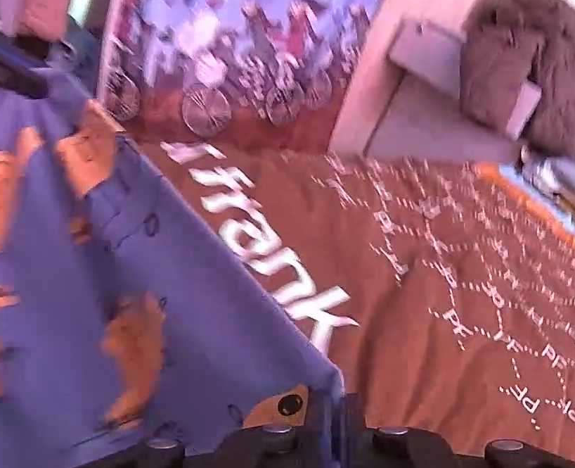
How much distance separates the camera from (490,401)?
0.404 m

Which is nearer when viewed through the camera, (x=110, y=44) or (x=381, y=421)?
(x=381, y=421)

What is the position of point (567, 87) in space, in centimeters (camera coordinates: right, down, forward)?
(62.2, -34.4, 104.1)

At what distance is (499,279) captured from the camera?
61.4 centimetres

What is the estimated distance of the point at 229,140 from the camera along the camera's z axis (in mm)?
1026

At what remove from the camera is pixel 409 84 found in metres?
1.364

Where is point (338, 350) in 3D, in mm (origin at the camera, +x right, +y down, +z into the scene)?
(37, 86, 383)

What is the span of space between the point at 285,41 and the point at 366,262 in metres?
0.623

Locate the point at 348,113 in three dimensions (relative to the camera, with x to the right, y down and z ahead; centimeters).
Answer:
(15.7, -32.0, 137.2)

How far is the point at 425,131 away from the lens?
1.335m

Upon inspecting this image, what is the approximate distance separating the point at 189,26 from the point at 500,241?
0.616m

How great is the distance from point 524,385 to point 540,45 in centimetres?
95.4

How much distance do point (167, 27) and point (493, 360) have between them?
0.712m

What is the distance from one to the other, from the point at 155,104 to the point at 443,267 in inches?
23.14

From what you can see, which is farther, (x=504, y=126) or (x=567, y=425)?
(x=504, y=126)

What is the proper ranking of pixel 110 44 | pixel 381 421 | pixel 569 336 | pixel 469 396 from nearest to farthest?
pixel 381 421 < pixel 469 396 < pixel 569 336 < pixel 110 44

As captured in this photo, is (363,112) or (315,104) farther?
(363,112)

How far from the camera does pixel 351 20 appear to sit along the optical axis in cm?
103.1

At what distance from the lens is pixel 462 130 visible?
4.117ft

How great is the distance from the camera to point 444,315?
1.577ft

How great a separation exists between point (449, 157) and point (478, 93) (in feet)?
0.784

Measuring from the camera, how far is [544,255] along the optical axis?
30.25 inches

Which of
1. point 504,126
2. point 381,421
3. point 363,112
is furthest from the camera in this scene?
point 363,112
